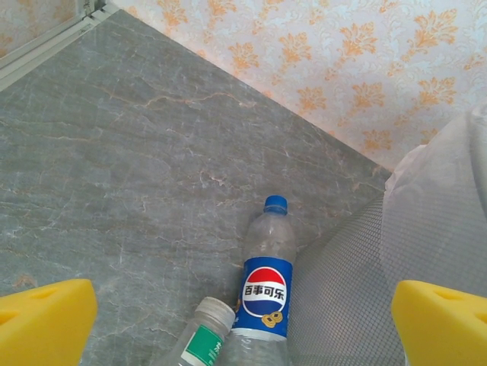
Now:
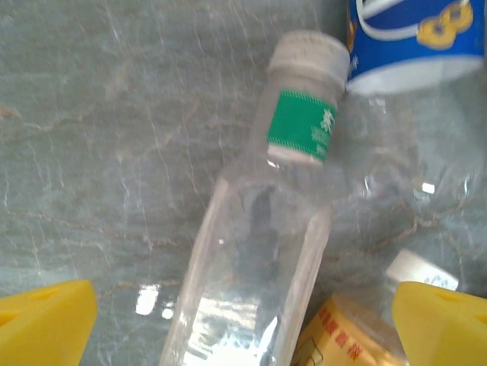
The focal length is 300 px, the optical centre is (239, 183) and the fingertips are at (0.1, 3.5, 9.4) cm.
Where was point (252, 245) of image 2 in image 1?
out of view
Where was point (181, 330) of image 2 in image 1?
out of view
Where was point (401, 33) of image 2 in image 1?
[256, 315]
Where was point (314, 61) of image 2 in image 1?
[218, 314]
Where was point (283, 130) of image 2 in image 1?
[195, 347]
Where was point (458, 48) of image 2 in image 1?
[275, 330]
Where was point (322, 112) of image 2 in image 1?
[216, 343]
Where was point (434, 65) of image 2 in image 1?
[267, 334]
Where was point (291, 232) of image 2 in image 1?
out of view
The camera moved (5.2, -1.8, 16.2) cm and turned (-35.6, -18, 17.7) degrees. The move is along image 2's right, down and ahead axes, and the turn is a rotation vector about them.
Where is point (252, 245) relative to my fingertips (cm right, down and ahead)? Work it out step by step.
In image 1: out of view, so can't triangulate
Depth by eye ~ 15.1 cm
Right of the camera = (x - centre x) * depth / focal length = (252 - 239) * 15.1 / 300 = 0.7 cm
Down from the camera = (y - centre y) * depth / focal length = (245 - 183) * 15.1 / 300 = 3.1 cm
Offset = (right, down, depth) - fingertips = (0.7, 3.1, 15.1) - (0.1, 3.5, 9.4) = (0.6, -0.4, 5.7) cm
Would the fingertips close on that exact spot? no
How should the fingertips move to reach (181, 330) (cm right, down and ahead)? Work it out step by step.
In image 1: out of view, so can't triangulate
Depth by eye ~ 15.2 cm
Right of the camera = (x - centre x) * depth / focal length = (181 - 239) * 15.2 / 300 = -2.9 cm
Down from the camera = (y - centre y) * depth / focal length = (330 - 183) * 15.2 / 300 = 7.4 cm
Offset = (right, down, depth) - fingertips = (-2.9, 7.4, 15.2) - (0.1, 3.5, 9.4) = (-3.0, 3.9, 5.8) cm
Would the fingertips close on that exact spot? no
